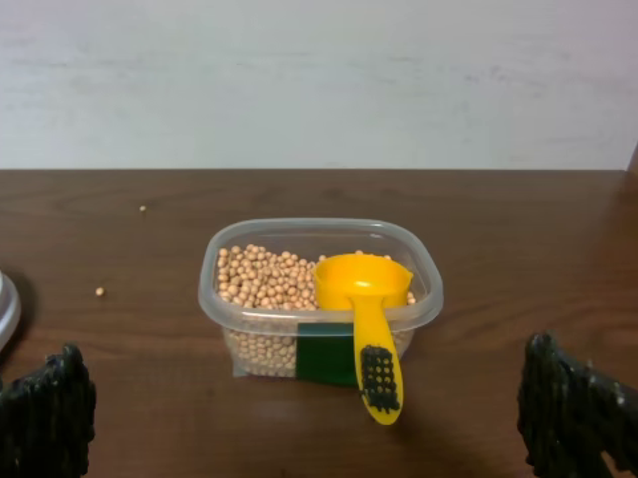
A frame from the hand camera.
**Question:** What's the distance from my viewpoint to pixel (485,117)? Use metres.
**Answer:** 0.610

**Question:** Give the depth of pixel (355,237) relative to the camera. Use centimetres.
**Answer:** 34.9

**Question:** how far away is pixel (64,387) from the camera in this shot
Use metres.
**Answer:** 0.085

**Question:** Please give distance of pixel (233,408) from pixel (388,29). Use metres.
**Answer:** 0.473

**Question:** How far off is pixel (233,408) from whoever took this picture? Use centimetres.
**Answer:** 28.2

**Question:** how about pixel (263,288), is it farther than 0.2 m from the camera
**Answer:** Yes.

